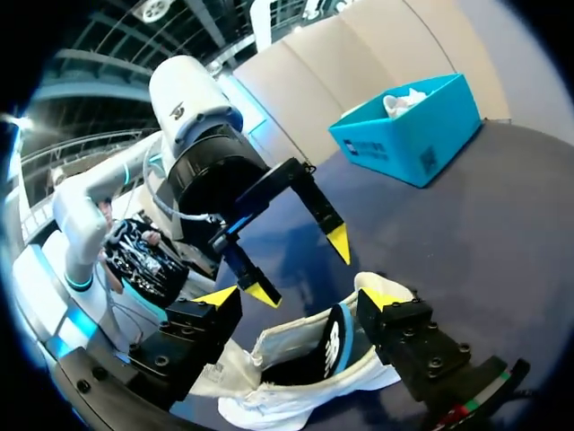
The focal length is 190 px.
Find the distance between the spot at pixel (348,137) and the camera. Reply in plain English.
About 456 mm.
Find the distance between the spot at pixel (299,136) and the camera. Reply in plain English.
About 1786 mm.
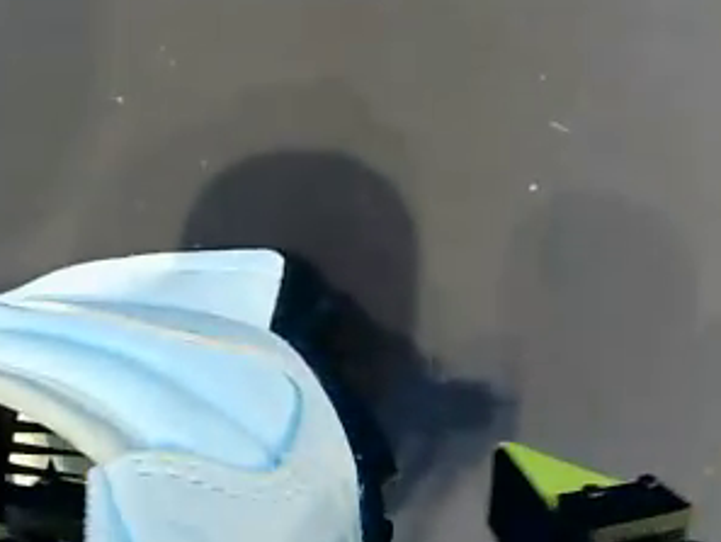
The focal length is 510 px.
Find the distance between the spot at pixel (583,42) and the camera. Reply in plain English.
About 150 mm.
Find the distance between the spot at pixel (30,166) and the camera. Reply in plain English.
About 136 mm.
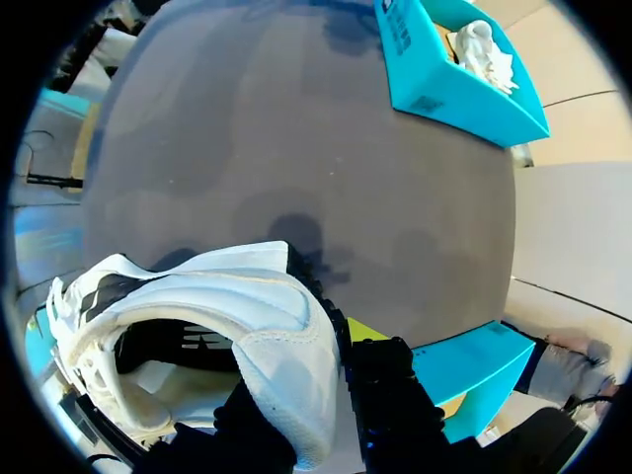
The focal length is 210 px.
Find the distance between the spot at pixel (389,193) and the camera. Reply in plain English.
About 282 mm.
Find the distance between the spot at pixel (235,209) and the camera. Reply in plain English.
About 252 mm.
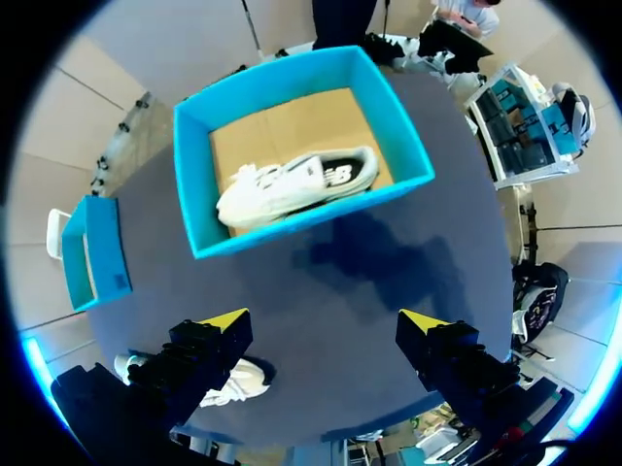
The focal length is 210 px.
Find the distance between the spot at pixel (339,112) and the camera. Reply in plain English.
About 393 mm.
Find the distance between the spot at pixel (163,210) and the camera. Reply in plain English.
About 390 mm.
